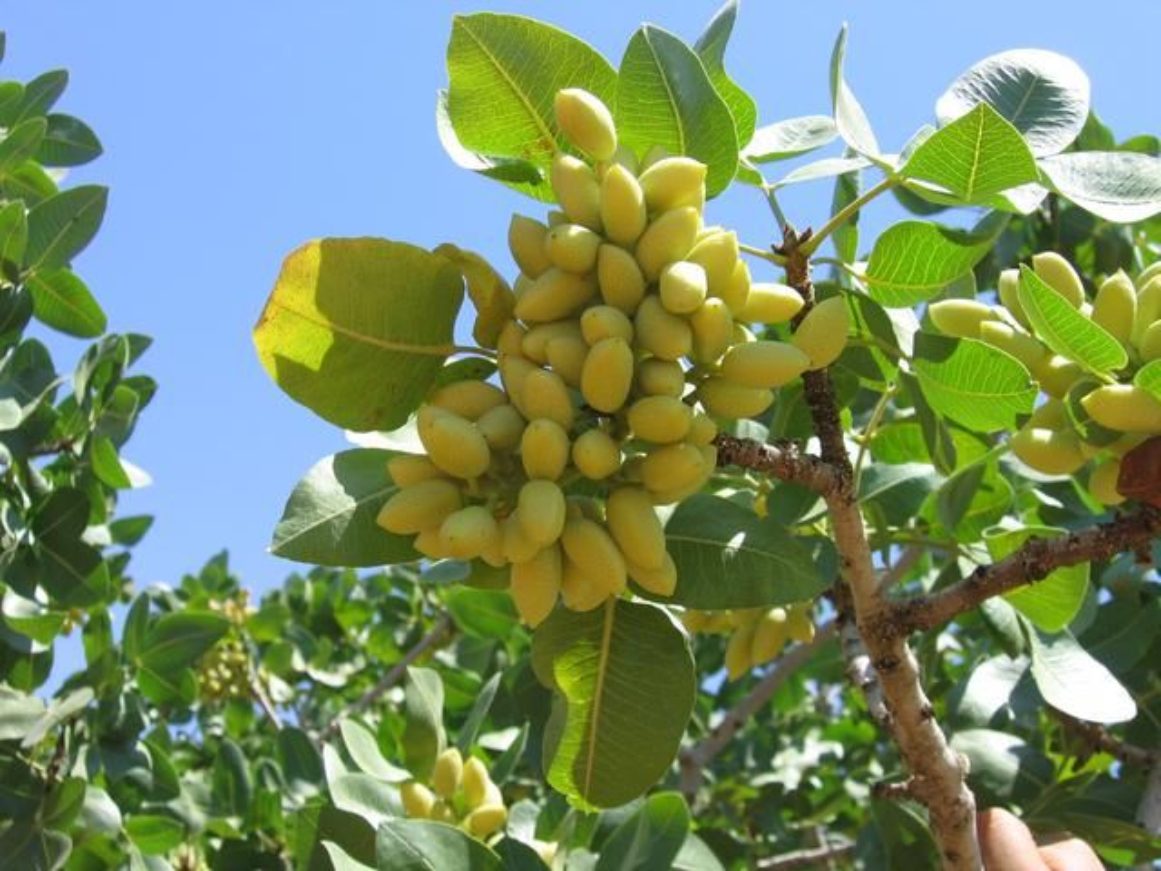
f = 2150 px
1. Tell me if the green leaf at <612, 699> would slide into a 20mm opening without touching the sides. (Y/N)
N
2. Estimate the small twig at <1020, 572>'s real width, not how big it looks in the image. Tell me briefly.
A gripper closing on the small twig at <1020, 572> needs an opening of about 8mm.
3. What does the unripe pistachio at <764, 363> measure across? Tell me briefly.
The real-world width of the unripe pistachio at <764, 363> is close to 11mm.
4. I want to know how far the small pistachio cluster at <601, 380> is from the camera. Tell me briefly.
The camera sees the small pistachio cluster at <601, 380> at a depth of 514mm.
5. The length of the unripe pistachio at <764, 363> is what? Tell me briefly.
The true length of the unripe pistachio at <764, 363>, not its pixel size, is 21mm.
